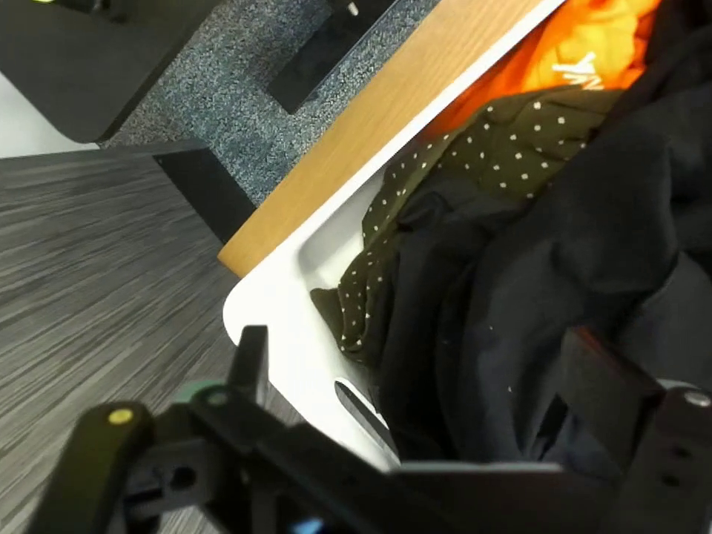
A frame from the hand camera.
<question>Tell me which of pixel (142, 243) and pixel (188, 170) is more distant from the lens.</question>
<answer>pixel (188, 170)</answer>
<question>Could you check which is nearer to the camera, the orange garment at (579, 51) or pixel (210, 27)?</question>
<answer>The closer one is the orange garment at (579, 51).</answer>
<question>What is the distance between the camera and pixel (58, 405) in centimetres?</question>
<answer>The depth is 45.4 cm.</answer>
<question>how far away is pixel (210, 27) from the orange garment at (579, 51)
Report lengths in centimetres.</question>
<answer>Around 91.1 cm.</answer>
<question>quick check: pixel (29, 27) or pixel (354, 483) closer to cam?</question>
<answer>That's pixel (354, 483).</answer>
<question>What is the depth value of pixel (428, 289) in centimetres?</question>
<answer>I'd say 35.3 cm.</answer>
